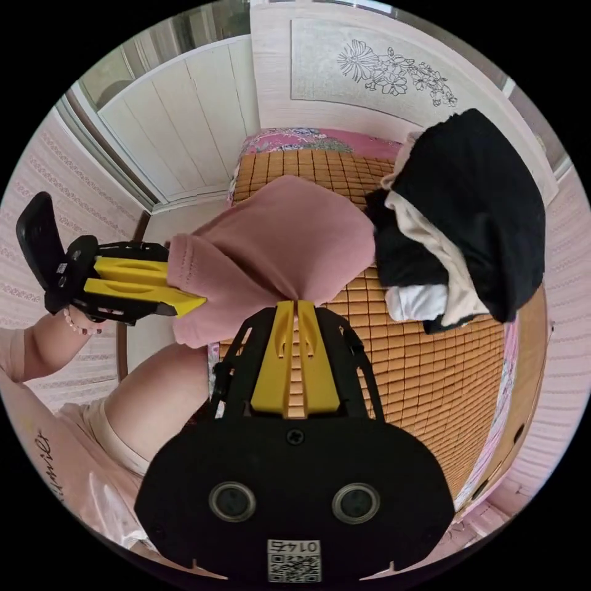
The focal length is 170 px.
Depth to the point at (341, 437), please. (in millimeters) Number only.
43
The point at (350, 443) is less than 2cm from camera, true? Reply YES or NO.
NO
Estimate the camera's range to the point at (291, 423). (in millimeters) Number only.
48
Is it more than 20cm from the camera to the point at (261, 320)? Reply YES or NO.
NO
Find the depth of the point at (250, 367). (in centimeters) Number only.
7.2
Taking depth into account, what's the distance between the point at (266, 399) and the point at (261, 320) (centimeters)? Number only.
4.8
